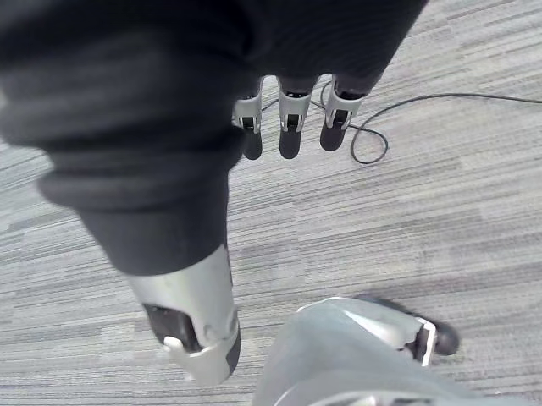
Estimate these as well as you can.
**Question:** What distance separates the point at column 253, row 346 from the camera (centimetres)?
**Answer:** approximately 59.1 centimetres

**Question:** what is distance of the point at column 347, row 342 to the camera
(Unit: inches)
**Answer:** approximately 6.9 inches

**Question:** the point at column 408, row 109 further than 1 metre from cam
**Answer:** nope

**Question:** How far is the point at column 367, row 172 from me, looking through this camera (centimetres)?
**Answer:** approximately 62.2 centimetres

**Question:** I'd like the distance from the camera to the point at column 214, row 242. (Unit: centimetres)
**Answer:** approximately 6.4 centimetres

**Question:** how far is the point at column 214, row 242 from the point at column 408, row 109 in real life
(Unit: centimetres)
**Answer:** approximately 72.8 centimetres

